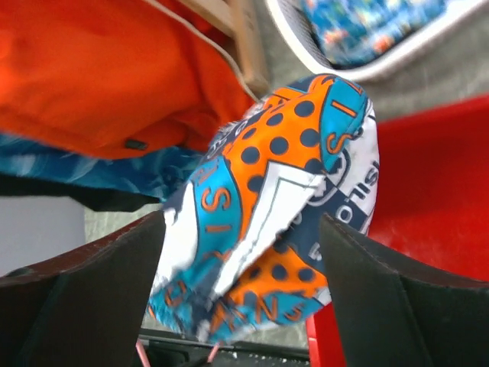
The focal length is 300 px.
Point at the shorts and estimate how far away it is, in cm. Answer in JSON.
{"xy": [275, 191], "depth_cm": 18.1}
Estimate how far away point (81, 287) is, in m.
0.078
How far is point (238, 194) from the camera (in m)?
0.188
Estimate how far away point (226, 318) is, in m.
0.201
